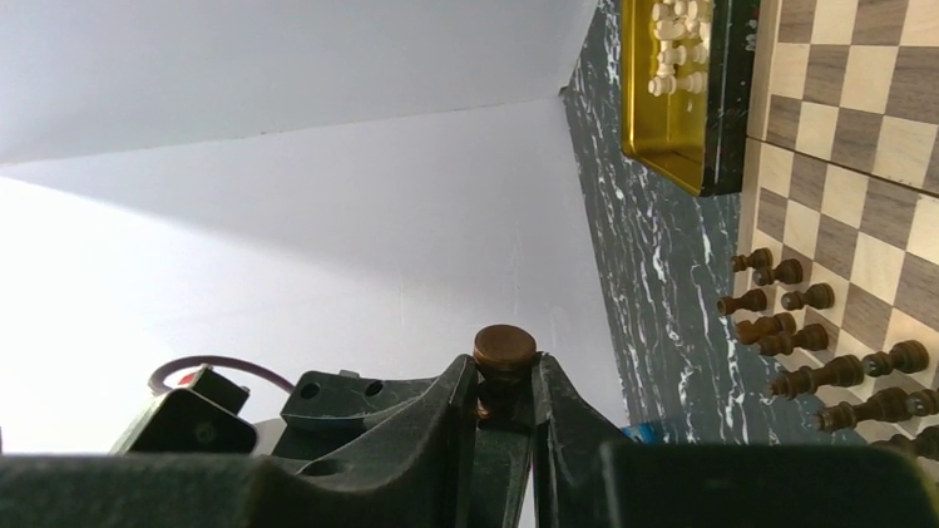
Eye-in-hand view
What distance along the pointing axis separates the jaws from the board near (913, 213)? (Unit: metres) 0.105 metres.
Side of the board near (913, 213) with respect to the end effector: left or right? Right.
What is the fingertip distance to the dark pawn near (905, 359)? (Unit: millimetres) 213 millimetres.
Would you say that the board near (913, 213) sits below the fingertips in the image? No.
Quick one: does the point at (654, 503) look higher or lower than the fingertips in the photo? Lower.
